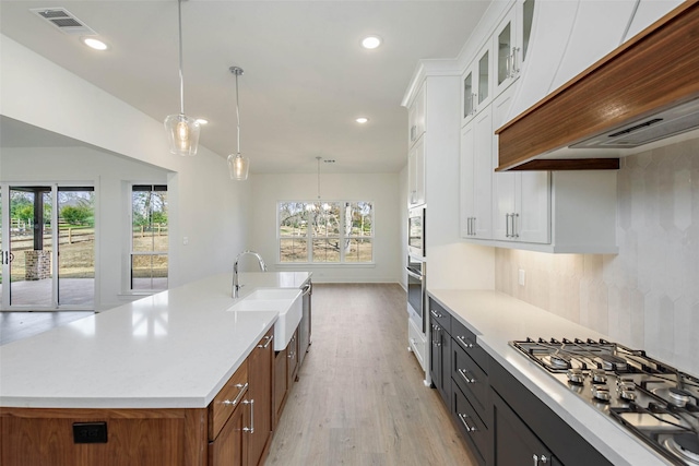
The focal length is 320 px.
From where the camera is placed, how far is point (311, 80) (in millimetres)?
3162

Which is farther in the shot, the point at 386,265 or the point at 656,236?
the point at 386,265

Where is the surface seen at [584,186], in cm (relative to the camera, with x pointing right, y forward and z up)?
(118, 162, 24)

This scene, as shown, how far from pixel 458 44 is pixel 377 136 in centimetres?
261

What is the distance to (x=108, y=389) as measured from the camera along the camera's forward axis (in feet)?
3.63

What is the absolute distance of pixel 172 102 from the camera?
3762mm

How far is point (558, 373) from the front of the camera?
1.23 meters

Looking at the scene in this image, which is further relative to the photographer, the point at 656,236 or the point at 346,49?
the point at 346,49

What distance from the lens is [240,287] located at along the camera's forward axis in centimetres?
294

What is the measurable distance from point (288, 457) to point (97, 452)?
4.23 feet

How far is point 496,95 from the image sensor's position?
220cm

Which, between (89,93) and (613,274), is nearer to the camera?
(613,274)

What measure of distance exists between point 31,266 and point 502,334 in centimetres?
763

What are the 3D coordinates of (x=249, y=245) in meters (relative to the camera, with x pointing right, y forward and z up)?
(-2.64, 8.57, -0.32)

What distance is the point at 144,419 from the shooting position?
43.0 inches

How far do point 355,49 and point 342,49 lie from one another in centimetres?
11

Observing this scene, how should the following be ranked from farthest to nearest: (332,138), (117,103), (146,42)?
(332,138)
(117,103)
(146,42)

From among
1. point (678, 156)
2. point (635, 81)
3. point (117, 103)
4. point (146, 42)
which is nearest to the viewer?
point (635, 81)

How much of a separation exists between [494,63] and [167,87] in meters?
3.12

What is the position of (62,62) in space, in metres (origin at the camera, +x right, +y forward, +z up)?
(-2.56, 2.89, 1.52)

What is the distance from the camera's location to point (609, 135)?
115cm

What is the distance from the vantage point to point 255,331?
5.68 ft

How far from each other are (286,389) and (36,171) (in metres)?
6.30
